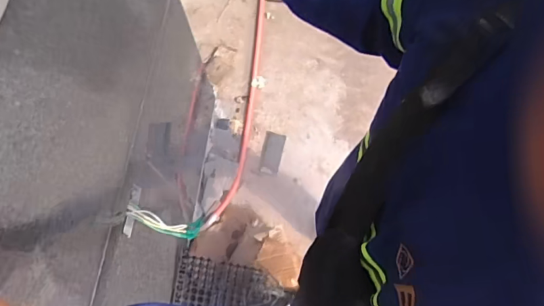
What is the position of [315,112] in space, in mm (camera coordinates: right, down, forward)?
(175, -162, 1637)

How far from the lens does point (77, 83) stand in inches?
24.87

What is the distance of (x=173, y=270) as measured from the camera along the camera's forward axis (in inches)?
47.69

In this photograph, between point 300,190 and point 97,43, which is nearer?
point 97,43

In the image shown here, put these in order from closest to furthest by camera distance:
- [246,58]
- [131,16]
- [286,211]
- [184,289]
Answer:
[131,16], [184,289], [286,211], [246,58]

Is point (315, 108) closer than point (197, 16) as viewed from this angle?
Yes

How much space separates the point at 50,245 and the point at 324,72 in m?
1.317

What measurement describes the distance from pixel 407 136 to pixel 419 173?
2.8 cm

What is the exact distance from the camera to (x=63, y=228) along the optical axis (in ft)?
2.088

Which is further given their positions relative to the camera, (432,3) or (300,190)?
(300,190)

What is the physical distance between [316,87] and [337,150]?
28.8 cm

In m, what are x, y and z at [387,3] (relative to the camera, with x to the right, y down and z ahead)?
(0.133, -0.172, 0.470)

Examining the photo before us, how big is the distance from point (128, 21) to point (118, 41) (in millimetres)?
53

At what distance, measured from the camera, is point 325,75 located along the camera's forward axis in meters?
1.704

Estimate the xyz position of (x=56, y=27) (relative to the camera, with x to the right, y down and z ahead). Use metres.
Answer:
(-0.302, -0.176, 0.572)

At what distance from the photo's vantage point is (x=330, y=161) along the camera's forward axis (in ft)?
5.166

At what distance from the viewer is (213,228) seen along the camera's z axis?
1.473 meters

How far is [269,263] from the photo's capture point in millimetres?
1238

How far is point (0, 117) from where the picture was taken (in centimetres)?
48.7

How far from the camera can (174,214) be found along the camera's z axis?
4.763 feet

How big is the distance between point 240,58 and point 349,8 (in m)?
1.234

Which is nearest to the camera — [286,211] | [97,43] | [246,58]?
[97,43]

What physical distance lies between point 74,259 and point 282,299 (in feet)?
2.155
